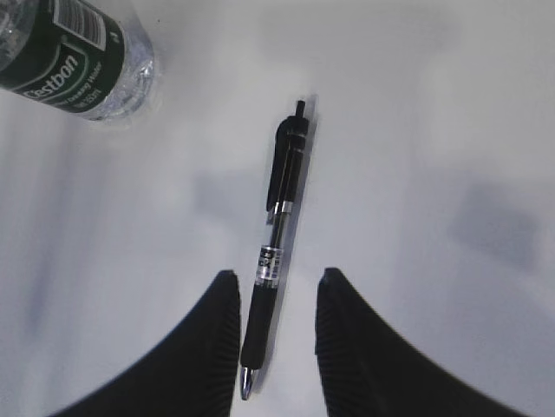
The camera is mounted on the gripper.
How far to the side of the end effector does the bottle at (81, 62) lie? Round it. Left by 4 in.
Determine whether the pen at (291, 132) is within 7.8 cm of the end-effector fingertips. No.
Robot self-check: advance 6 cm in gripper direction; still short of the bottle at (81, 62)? Yes.
